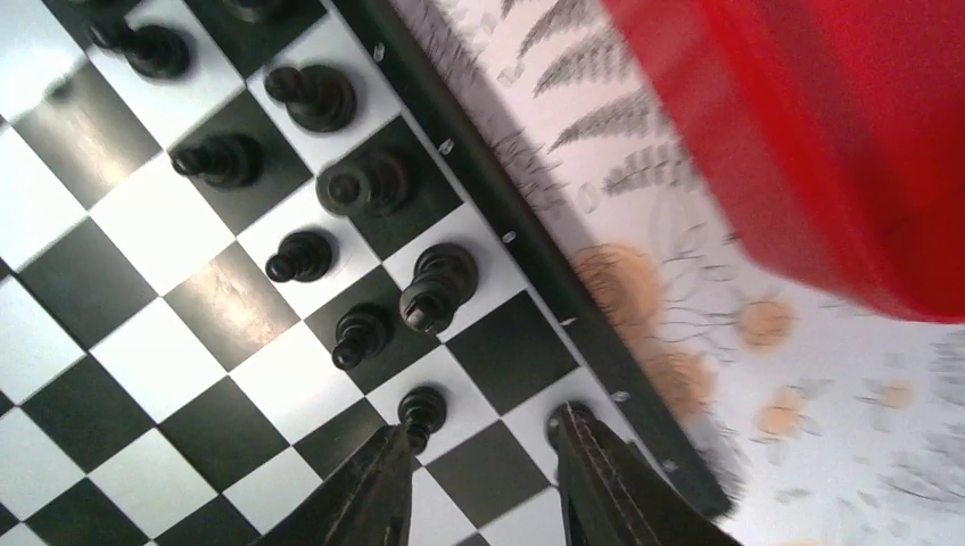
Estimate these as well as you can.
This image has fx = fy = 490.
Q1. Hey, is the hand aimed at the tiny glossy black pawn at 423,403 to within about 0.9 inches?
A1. No.

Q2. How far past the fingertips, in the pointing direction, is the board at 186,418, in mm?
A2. 51 millimeters.

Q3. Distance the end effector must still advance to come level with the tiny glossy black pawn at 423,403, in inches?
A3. 1.9 inches.

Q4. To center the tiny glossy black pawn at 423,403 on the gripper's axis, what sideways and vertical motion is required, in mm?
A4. Left 22 millimeters, down 30 millimeters.

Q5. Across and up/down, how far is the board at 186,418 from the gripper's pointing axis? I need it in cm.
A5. Left 10.2 centimeters, down 3.9 centimeters.

